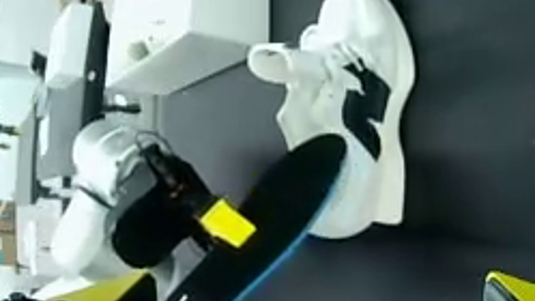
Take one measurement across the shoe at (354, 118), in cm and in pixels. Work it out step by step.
Actual size ≈ 23.2 cm
Edges: (317, 22), (395, 225)
Size in the image = √((395 − 317)² + (225 − 22)²) = 217 px
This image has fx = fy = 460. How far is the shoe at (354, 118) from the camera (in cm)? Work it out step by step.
Depth = focal length × actual size / size in the image = 460 × 23.2 / 217 = 49.2 cm
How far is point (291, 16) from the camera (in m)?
0.660
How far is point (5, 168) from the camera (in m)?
3.585
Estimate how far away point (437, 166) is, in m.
0.457
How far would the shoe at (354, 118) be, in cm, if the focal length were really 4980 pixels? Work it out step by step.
Depth = focal length × actual size / size in the image = 4980 × 23.2 / 217 = 532.4 cm
